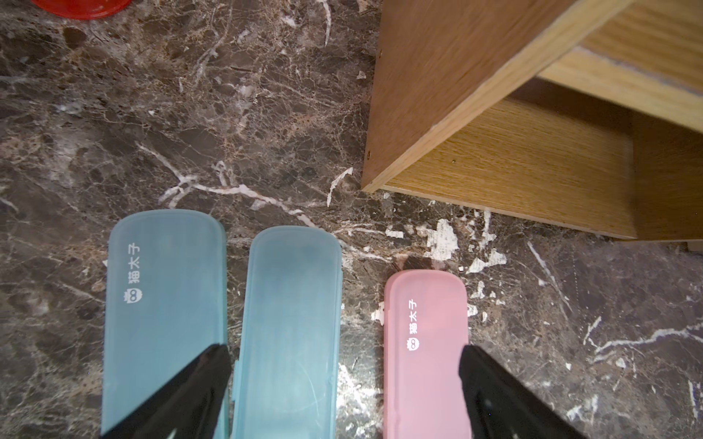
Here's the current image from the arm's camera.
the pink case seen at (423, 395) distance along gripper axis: 5.7 centimeters
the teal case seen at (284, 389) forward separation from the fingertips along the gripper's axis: 4.9 centimeters
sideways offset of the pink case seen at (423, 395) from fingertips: 6.6 centimeters to the right
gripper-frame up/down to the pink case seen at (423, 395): 12.6 centimeters down
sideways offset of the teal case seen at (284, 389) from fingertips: 4.5 centimeters to the left
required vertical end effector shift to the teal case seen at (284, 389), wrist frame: 10.3 centimeters down
